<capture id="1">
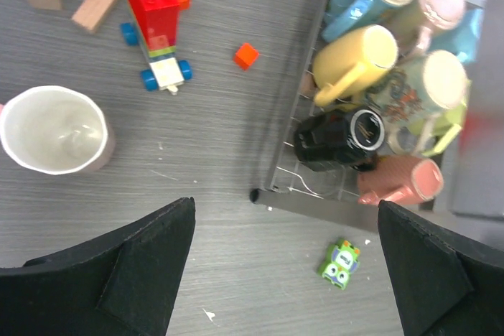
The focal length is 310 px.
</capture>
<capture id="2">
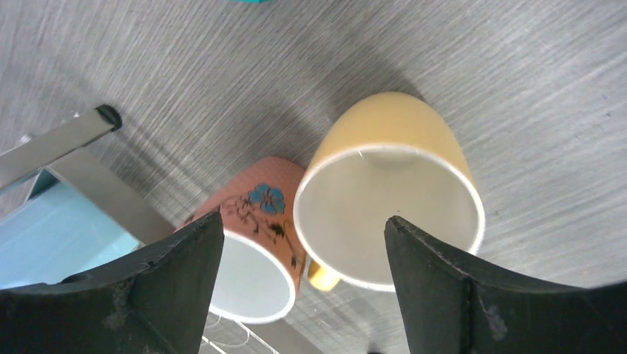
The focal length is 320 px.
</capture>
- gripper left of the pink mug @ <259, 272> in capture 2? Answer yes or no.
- no
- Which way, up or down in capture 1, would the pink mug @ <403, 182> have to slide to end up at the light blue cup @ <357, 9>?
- up
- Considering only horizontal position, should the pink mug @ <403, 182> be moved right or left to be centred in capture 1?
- left
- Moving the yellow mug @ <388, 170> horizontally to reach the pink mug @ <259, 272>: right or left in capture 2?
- left
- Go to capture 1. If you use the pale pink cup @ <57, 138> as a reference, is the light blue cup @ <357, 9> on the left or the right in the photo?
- right
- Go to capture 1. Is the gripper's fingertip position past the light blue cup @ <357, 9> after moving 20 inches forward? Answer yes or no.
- yes
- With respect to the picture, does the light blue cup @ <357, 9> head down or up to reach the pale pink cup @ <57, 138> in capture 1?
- down
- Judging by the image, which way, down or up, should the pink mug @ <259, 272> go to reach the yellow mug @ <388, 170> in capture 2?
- up
